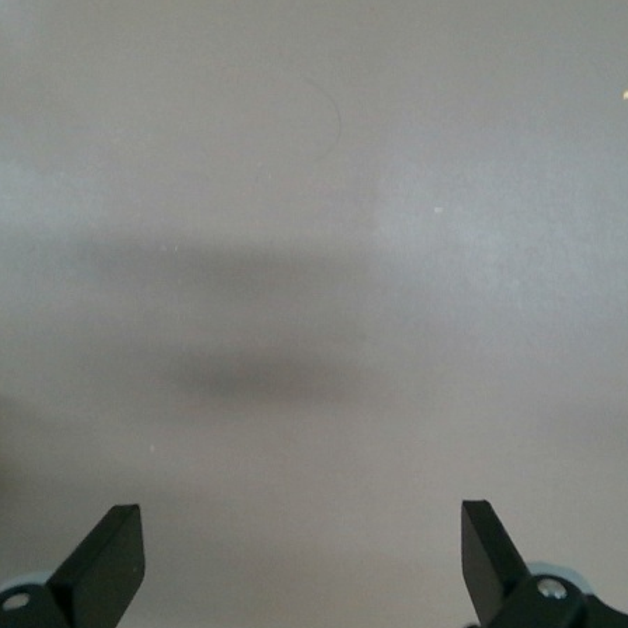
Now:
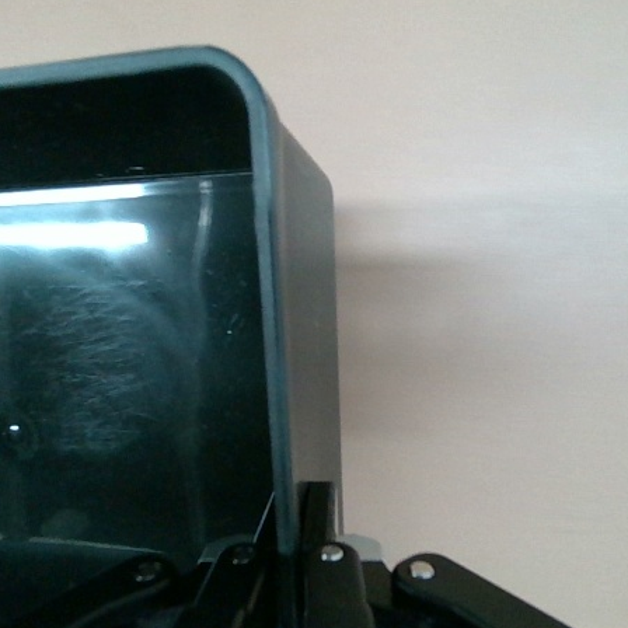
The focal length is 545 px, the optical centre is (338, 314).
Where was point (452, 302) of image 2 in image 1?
[592, 380]
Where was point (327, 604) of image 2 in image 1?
on the gripper
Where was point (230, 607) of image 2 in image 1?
on the gripper
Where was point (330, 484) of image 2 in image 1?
on the gripper
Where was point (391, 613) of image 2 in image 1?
on the gripper
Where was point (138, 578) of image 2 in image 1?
on the gripper
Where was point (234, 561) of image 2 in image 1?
on the gripper
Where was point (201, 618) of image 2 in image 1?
on the gripper
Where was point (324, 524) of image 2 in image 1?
on the gripper
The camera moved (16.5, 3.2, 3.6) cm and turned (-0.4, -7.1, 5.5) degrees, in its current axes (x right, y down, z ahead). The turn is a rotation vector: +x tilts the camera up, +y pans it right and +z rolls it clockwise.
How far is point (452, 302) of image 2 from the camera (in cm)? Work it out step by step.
Match in image 1: (592, 380)
Lens distortion: small
Corrected for the turn = (592, 380) rotated by (0.4, 7.1, -5.5) degrees = (685, 351)
Disparity in x = 685 - 452 = 233 px
Pixels from centre = 685 - 338 = 347 px
Depth = (focal length × move right - pixels from centre × move ahead) / disparity = (545 × 16.5 - 347 × 3.6) / 233 = (8992.5 - 1249.2) / 233 = 7743.3 / 233 = 33.2 cm
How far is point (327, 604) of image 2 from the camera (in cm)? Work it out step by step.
Match in image 1: it moves with the camera, so can't triangulate
Depth ≈ 9.3 cm
